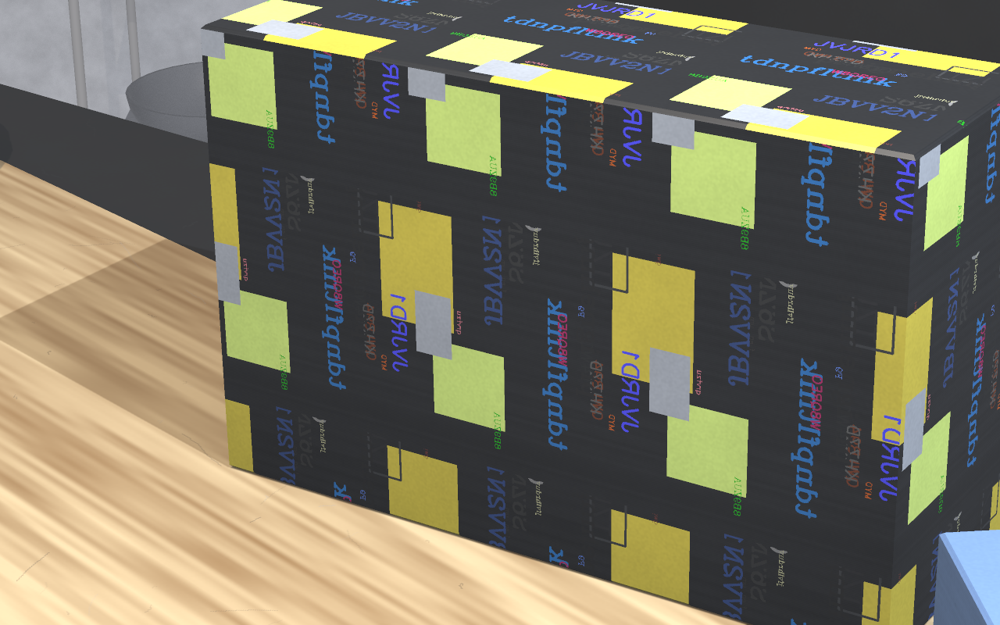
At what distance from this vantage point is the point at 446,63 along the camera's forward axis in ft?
1.553

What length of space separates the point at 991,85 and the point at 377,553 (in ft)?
0.526

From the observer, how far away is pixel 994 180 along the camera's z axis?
0.454m

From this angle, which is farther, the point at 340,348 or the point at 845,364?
the point at 340,348

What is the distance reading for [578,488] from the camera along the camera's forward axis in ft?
1.597

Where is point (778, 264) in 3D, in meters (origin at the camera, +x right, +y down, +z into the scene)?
(0.052, -0.009, 0.442)

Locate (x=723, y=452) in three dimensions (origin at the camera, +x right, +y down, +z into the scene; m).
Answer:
(0.044, 0.027, 0.463)

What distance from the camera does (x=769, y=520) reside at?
463 millimetres

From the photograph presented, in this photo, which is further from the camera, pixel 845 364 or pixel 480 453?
pixel 480 453

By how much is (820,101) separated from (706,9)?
49.3cm

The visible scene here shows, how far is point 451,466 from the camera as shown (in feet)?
1.654

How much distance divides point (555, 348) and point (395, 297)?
0.129 ft

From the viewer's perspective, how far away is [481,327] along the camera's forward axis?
48.7 cm

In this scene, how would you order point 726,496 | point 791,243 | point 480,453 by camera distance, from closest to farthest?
point 791,243 → point 726,496 → point 480,453

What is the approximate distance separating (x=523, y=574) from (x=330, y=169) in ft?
0.306

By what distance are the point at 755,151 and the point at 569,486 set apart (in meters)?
0.089

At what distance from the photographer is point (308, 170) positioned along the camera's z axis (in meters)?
0.498

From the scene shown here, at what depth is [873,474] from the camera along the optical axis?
0.446 meters

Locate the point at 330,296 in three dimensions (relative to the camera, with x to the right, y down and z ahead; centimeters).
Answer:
(-3.6, -0.3, 50.7)

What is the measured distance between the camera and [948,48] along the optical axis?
868 millimetres

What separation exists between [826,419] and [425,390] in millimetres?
94

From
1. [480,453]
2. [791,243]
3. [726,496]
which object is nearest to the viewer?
[791,243]

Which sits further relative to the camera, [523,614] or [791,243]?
[523,614]
